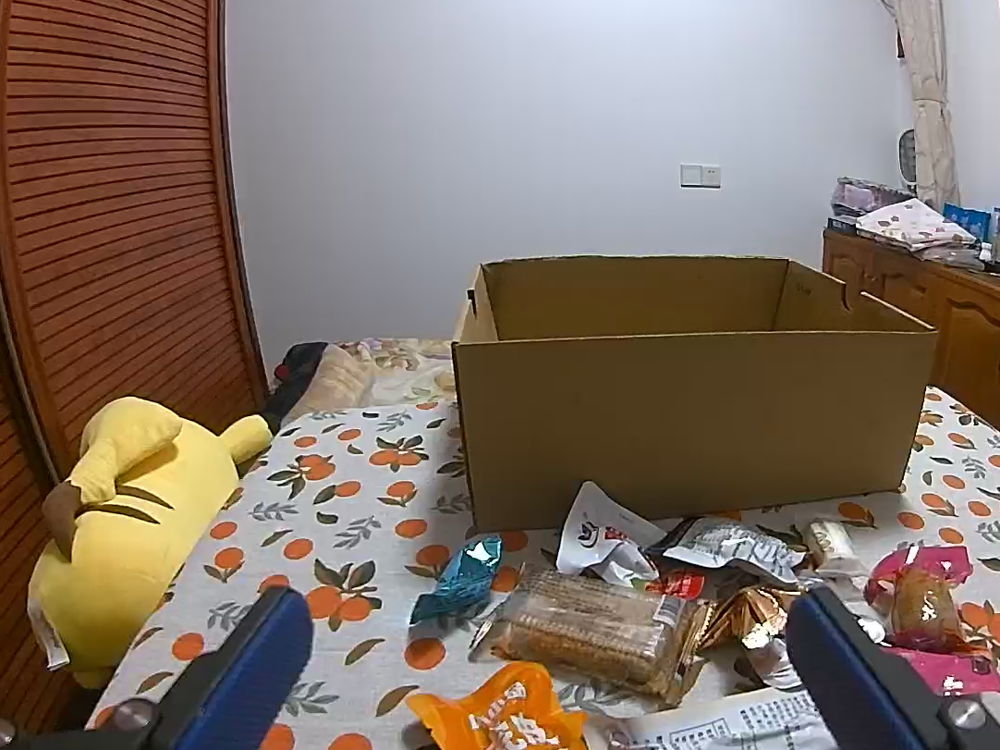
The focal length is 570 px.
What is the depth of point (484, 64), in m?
1.796
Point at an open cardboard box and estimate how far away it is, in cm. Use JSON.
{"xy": [687, 416], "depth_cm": 31.7}
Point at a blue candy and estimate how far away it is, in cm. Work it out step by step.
Location: (460, 573)
Edge pixels: (435, 622), (502, 543)
Span in pixels = sqrt((502 - 435)^2 + (622 - 543)^2) = 104 px
Actual span ≈ 5.6 cm
Depth = focal length * actual span / span in pixels = 570 * 5.6 / 104 = 30.7 cm
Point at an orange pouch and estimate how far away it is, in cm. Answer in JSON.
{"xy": [520, 740], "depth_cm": 19.1}
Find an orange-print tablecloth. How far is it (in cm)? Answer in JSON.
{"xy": [335, 749], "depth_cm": 20.4}
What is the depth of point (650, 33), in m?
1.779
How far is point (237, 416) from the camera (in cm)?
115.0
